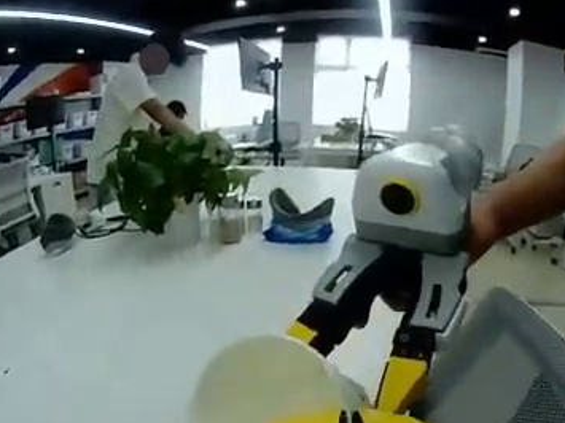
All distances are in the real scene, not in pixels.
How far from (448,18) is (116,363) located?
207.21 inches

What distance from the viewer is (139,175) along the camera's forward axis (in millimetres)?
728

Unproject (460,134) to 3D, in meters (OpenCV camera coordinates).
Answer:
(0.117, -0.055, 0.201)

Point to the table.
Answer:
(37, 363)

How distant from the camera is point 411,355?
0.543 ft

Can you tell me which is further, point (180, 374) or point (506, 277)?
point (506, 277)

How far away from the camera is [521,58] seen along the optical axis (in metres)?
3.789

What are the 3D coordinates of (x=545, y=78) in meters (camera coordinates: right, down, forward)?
(3.833, -2.222, 3.707)

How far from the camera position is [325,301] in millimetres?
219

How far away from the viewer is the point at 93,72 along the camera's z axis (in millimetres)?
5180

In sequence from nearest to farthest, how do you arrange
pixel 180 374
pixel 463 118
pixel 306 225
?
pixel 180 374 → pixel 306 225 → pixel 463 118

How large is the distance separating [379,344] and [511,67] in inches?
225.23

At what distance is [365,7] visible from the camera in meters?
4.343

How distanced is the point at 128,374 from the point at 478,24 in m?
5.392

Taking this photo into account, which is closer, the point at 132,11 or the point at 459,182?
the point at 459,182

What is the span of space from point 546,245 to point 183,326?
12.140ft

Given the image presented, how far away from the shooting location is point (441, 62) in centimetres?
482.5

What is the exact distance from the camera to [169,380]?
1.305 ft
